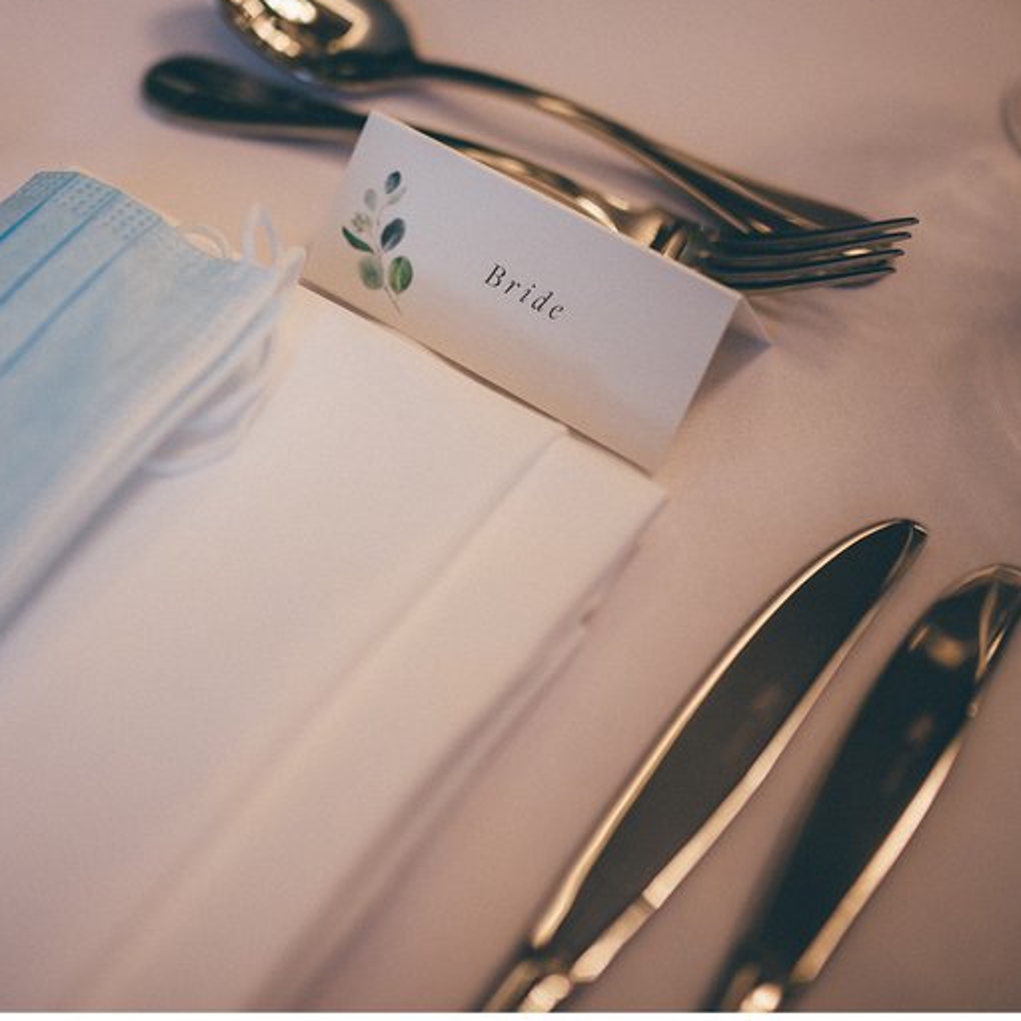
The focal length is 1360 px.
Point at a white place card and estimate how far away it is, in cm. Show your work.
Location: (524, 290)
Edges: (340, 194), (696, 382)
Apparent size = sqrt((696 - 340)^2 + (382 - 194)^2) = 403 px
True size: about 8.1 cm
Distance from the camera = focal length * true size / apparent size = 1360 * 8.1 / 403 = 27.3 cm
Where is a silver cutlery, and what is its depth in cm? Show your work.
Location: (628, 218)
Edges: (142, 80), (886, 272)
Apparent size = sqrt((886 - 142)^2 + (272 - 80)^2) = 768 px
True size: about 17.6 cm
Distance from the camera = focal length * true size / apparent size = 1360 * 17.6 / 768 = 31.2 cm
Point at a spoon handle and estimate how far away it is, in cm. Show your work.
Location: (668, 160)
Edges: (420, 60), (864, 224)
Apparent size = sqrt((864 - 420)^2 + (224 - 60)^2) = 473 px
True size: about 11.1 cm
Distance from the camera = focal length * true size / apparent size = 1360 * 11.1 / 473 = 31.9 cm
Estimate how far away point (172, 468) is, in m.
0.248
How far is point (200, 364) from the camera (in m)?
0.241
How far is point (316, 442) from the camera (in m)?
0.254
